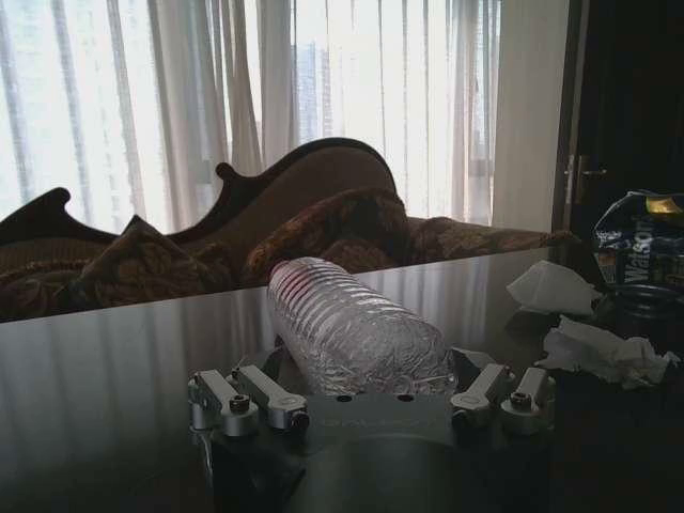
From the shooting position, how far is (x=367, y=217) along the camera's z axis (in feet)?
5.260

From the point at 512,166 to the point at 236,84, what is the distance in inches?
60.70

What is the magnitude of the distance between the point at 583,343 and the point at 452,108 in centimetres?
286.4

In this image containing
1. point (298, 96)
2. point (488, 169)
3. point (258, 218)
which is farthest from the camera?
point (488, 169)

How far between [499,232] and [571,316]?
1.110 metres

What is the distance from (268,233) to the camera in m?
1.619

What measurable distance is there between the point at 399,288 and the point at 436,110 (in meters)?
2.574

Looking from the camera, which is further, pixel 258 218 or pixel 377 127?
pixel 377 127

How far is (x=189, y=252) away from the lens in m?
1.439

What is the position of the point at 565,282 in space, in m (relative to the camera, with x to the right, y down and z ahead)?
(0.189, 0.018, 0.354)

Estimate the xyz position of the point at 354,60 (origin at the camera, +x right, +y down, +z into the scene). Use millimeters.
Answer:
(65, -1172, 2442)

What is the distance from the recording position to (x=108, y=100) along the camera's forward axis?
6.181 ft

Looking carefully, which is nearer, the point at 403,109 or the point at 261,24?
the point at 261,24

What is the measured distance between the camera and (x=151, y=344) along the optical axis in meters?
0.323

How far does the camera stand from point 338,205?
1583mm

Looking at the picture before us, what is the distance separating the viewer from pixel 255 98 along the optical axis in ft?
7.227

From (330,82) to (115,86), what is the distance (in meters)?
1.110

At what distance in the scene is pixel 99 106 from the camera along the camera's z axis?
1871 millimetres

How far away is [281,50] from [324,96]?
331mm

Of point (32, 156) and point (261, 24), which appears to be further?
point (261, 24)

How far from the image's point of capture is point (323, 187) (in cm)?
172.6

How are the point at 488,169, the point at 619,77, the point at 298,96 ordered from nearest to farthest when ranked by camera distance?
the point at 619,77 < the point at 298,96 < the point at 488,169

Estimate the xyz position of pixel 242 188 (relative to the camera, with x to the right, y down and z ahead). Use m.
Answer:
(-0.400, -0.287, 1.662)
